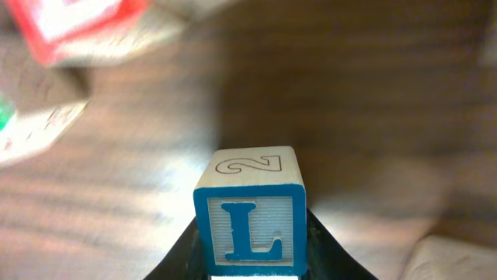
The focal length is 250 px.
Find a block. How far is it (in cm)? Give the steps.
Position in the image: (249, 194)
Edge pixels: (196, 215), (305, 210)
Size in the image = sqrt((305 - 196)**2 + (215 - 210)**2) = 109 px
Real size ~ 3.0 cm
Distance from the camera = focal length * real size / size in the image = 250 * 3.0 / 109 = 6.9 cm
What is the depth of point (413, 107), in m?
0.085
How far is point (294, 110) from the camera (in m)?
0.089
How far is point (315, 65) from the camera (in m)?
0.084
